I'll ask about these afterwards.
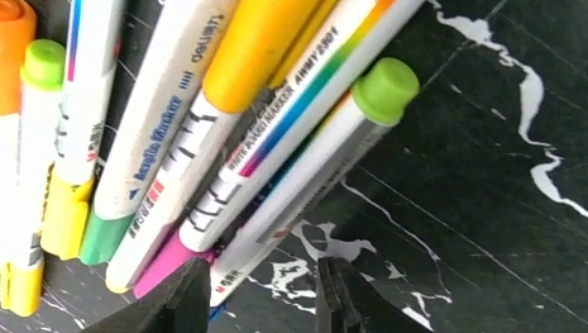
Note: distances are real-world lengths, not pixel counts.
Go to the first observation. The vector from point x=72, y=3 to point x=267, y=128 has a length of 4.5 centimeters.
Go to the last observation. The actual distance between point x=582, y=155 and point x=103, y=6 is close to 9.6 centimeters.
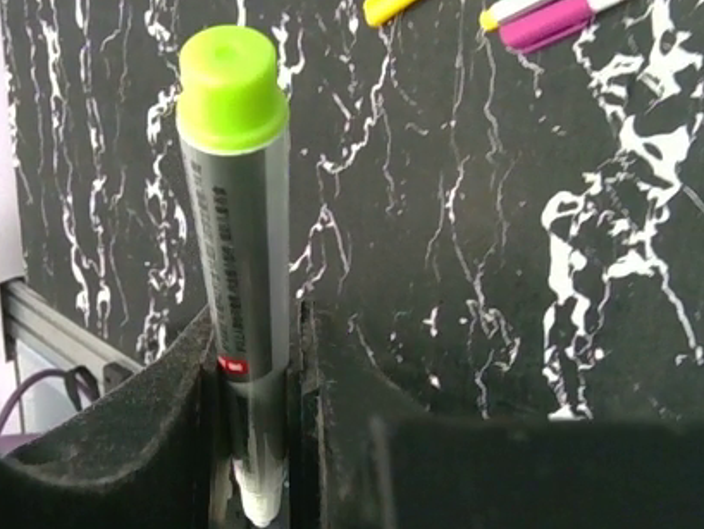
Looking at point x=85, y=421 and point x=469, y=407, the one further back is point x=469, y=407.
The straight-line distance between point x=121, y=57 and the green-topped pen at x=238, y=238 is 50.7 centimeters.
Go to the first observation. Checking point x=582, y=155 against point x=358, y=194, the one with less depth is point x=582, y=155.
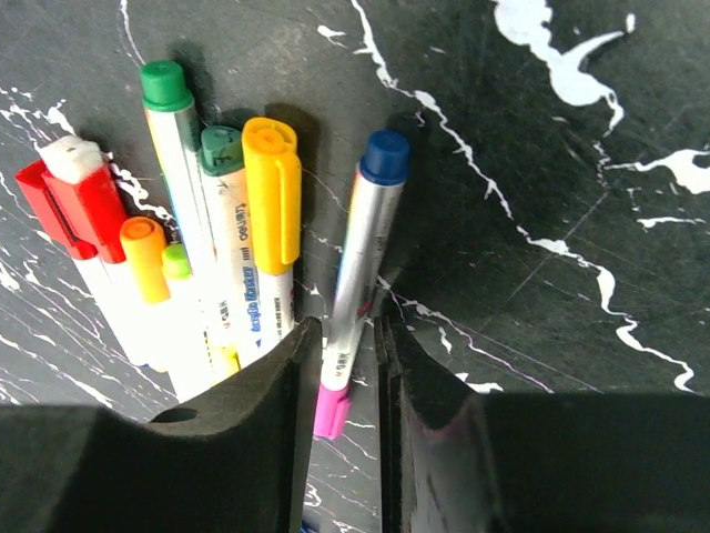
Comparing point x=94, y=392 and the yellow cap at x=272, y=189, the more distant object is point x=94, y=392.
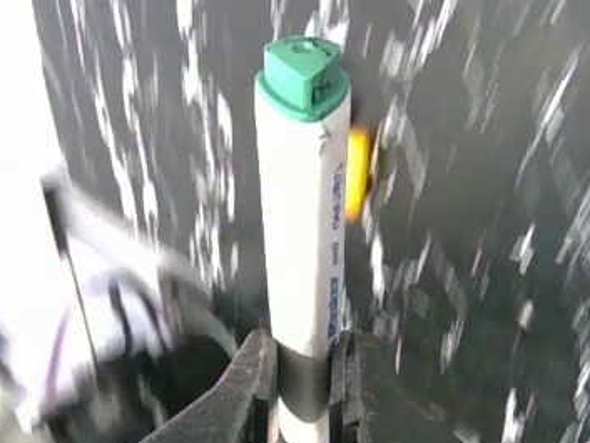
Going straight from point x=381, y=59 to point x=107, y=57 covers 28.8 centimeters.
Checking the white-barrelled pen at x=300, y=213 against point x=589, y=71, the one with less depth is the white-barrelled pen at x=300, y=213.
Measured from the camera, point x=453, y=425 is 40.4 centimeters away.
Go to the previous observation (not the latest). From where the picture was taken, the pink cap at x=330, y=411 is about 18.0 centimeters away.
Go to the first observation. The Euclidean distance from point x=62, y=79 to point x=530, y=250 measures 11.3 centimeters.
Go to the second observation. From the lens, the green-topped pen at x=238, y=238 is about 9.4 centimeters away.
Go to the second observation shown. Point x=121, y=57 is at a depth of 55.0 centimeters.
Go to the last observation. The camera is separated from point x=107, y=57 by 56.8 centimeters.
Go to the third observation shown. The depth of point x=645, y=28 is 7.5 centimeters.
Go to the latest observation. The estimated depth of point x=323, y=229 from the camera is 11.4 centimeters.
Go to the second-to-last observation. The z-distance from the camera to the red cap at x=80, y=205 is 13.7 centimeters.
